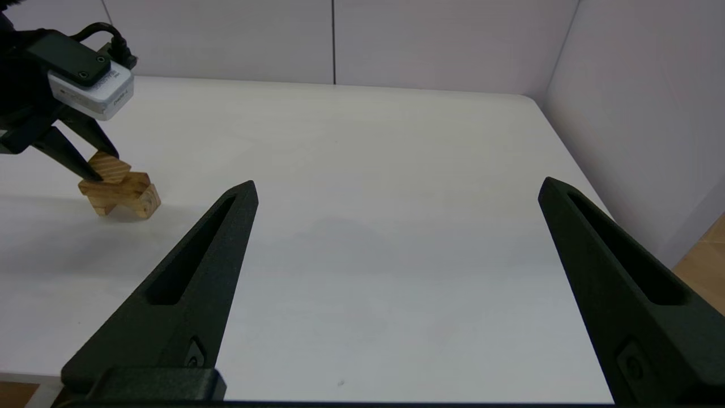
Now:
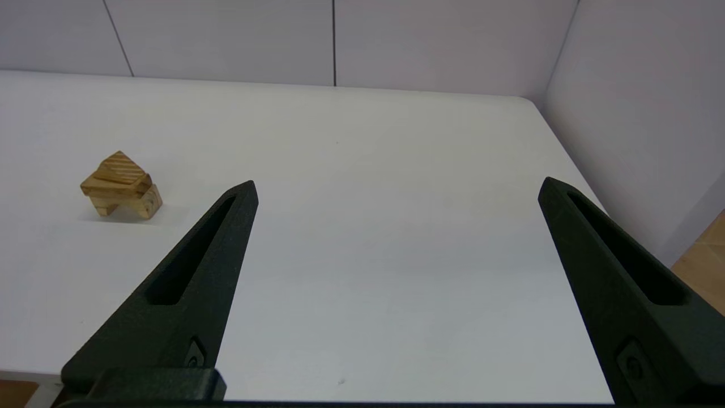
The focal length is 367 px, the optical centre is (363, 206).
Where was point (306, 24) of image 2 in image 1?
[306, 21]
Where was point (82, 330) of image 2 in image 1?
[80, 331]
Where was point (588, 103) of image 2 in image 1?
[589, 101]
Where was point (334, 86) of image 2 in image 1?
[334, 84]
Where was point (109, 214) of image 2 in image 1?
[107, 214]
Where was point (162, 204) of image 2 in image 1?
[160, 203]
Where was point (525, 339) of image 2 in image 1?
[526, 340]
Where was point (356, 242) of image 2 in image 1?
[356, 242]
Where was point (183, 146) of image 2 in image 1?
[182, 145]
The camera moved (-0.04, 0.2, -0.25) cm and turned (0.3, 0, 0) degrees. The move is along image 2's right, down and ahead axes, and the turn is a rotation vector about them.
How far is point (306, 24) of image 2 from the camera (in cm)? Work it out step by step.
In image 1: (306, 21)
Lens distortion: small
Without the rotation = (306, 21) rotated by (-0.3, 0, 0) degrees = (306, 23)
Parallax in y = 23 − 24 = -1 px, too small to triangulate
Depth ≈ 61.9 cm
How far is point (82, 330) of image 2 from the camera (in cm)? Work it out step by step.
In image 1: (80, 331)
Lens distortion: small
Without the rotation = (80, 331) rotated by (-0.3, 0, 0) degrees = (79, 333)
Parallax in x = 79 − 82 = -3 px, too small to triangulate
Depth ≈ 29.0 cm
